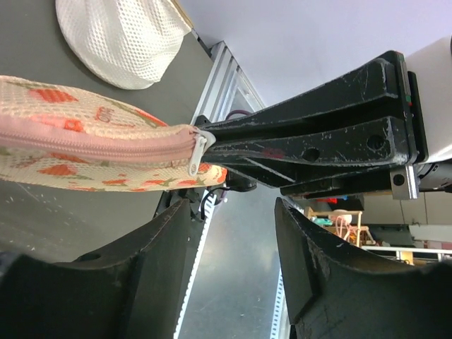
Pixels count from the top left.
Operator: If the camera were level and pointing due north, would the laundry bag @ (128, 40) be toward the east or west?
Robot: west
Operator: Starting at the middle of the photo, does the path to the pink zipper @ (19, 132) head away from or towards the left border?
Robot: towards
